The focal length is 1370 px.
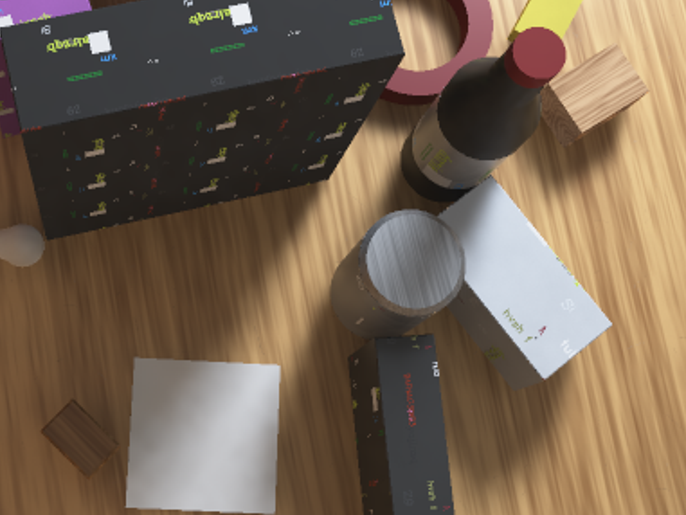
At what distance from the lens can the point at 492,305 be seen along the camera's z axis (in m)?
0.90

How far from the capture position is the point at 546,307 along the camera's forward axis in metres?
0.90

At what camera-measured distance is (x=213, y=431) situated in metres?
0.91

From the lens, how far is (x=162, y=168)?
0.81m

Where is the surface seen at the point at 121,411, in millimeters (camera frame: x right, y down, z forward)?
(-147, 103, 911)

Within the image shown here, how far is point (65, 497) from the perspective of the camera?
89.5cm

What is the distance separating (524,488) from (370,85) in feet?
1.10

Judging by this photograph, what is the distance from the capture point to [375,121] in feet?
3.21

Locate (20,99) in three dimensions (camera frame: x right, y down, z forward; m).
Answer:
(-0.160, -0.078, 0.671)

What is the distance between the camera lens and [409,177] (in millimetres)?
963

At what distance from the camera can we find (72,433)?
861 mm

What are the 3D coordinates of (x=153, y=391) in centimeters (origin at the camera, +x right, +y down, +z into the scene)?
(-12.6, 8.9, 91.2)

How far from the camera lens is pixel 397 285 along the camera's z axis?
0.83 metres
